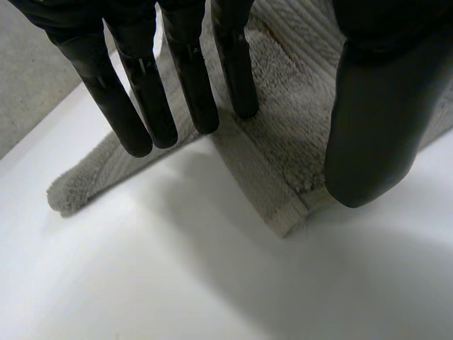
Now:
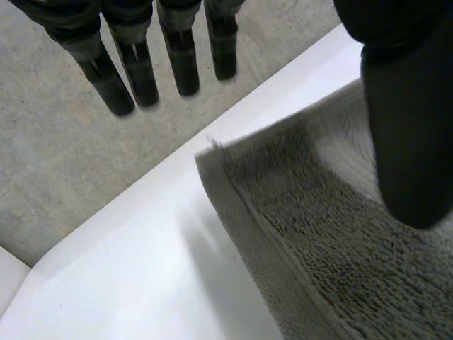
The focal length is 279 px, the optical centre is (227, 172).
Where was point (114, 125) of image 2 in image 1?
out of view
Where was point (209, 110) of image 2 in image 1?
[46, 100]
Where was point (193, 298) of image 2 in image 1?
[20, 226]
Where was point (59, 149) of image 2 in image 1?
out of view
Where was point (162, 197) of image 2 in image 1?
[4, 181]
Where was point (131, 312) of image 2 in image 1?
out of view
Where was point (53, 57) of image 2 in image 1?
out of view
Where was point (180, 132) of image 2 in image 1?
[19, 124]
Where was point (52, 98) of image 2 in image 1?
out of view
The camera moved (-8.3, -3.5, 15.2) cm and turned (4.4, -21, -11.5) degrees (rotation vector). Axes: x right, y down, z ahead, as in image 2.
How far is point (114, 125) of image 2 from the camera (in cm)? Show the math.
In image 1: out of view, so can't triangulate
Depth by eye ≈ 50.2 cm
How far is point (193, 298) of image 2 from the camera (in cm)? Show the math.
In image 1: (20, 226)
Lens distortion: small
With the camera's turn undone = (20, 226) rotated by (-4.4, 21, 11.5) degrees = (140, 211)
Shift in y = 211 − 298 = -87 px
Pixels from centre = 211 − 172 = 39 px
Depth = (focal length × move down − pixels from centre × move ahead) / shift = (279 × (-3.5) − 39 × 15.2) / (-87) = (-976.5 − 592.8) / (-87) = -1569.3 / (-87) = 18.0 cm
